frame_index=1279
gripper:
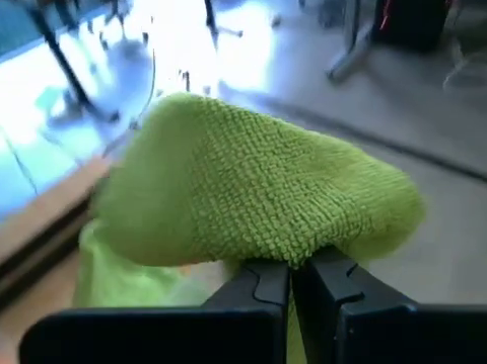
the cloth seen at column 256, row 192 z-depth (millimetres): 95
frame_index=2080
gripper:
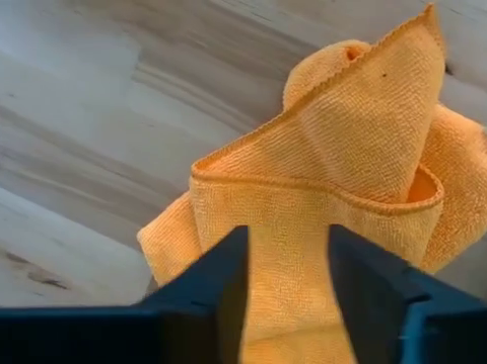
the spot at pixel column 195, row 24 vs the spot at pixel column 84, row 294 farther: spot at pixel column 84, row 294
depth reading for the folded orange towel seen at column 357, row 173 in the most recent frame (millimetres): 160
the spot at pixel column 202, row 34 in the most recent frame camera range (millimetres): 196
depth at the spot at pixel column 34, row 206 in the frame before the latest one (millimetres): 663
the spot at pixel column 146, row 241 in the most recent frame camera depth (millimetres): 209
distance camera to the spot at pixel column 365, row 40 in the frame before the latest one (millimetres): 2724
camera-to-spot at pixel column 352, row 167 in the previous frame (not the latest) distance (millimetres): 104
